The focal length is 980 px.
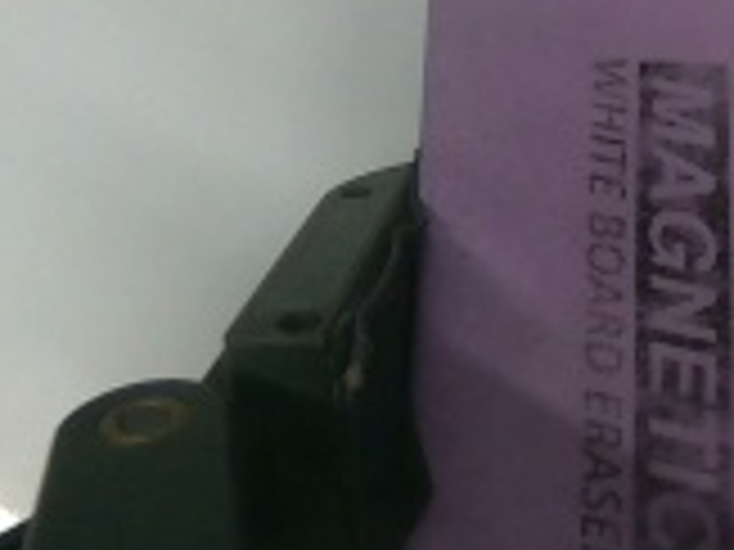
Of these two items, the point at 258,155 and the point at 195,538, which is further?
the point at 258,155

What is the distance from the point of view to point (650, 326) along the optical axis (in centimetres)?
8.1

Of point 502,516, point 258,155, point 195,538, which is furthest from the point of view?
point 258,155

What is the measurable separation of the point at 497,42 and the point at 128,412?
0.043 m

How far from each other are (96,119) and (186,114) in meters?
0.012

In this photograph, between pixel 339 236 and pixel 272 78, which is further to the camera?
pixel 272 78

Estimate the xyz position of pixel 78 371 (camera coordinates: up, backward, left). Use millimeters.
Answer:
(-11, -128, 33)

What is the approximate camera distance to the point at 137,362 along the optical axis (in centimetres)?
12.7

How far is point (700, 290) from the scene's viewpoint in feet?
0.262

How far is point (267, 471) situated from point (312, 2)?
0.075 meters

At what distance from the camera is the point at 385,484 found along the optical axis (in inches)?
3.07

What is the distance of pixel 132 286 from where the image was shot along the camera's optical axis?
0.129 meters

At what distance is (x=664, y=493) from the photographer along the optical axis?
78 mm

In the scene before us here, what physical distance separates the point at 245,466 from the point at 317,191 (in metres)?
0.057

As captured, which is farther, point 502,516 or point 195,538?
point 502,516

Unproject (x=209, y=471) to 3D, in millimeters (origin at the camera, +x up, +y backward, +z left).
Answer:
(-12, -65, 9)

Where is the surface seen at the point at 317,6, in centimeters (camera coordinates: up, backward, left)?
(3.5, -13.0, 0.6)

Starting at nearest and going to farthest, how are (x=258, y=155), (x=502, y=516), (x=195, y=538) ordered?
(x=195, y=538) → (x=502, y=516) → (x=258, y=155)

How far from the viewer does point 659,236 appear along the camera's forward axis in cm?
8.1

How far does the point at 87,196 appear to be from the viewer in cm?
13.2

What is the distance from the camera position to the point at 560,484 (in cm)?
8.0

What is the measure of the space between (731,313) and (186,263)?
0.234 ft
